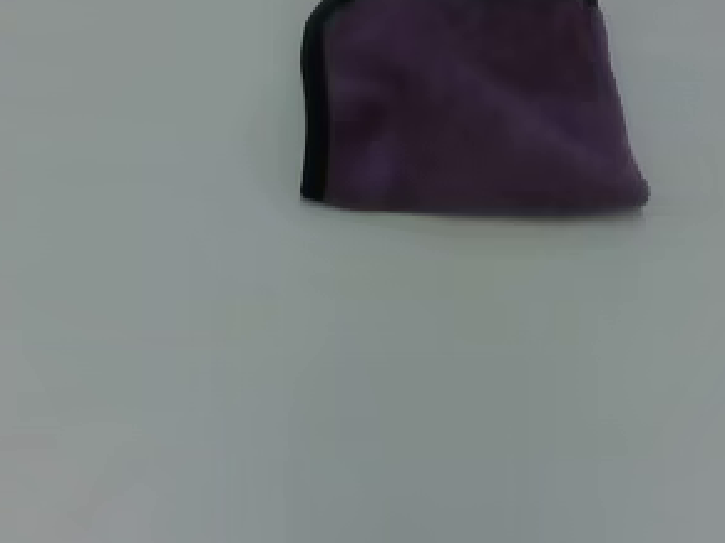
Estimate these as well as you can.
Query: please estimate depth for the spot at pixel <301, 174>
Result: 569 mm
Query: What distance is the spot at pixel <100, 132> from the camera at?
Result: 573 mm
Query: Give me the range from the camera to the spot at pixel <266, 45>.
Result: 598 mm
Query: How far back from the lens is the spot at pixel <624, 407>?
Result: 532 mm
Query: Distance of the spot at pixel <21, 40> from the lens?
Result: 591 mm
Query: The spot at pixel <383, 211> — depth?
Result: 564 mm
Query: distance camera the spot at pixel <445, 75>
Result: 579 mm
